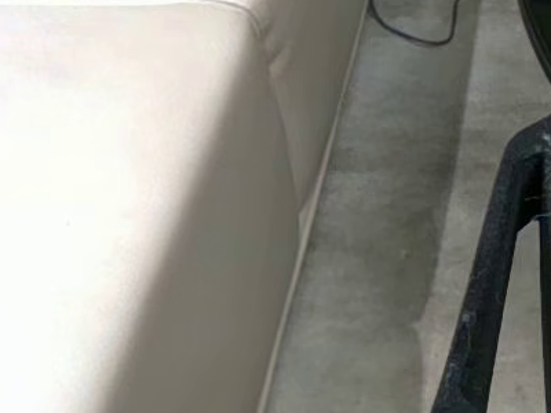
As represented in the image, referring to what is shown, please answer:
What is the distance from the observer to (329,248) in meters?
1.101

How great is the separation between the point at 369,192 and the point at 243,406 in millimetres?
472

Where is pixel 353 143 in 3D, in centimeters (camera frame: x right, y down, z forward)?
(10.7, -8.5, 121.8)

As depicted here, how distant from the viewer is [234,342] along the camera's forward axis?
71.2cm

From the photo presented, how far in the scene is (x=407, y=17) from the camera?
4.532 ft

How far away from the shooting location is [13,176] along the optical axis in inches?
24.58

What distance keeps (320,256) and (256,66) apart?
39.9 centimetres

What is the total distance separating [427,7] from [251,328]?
0.798 m

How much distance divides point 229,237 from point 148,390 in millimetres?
160

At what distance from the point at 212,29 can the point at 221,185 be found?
138mm

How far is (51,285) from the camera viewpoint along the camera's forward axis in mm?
555

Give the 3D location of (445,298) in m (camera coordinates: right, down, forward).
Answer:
(0.193, 0.104, 1.012)

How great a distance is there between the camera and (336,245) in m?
1.103

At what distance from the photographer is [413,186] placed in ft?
3.740

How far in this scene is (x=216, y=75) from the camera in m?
0.685

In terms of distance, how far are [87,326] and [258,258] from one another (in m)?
0.245

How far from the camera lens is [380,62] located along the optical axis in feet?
4.331

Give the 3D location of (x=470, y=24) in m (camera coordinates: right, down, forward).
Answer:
(0.295, -0.280, 1.342)
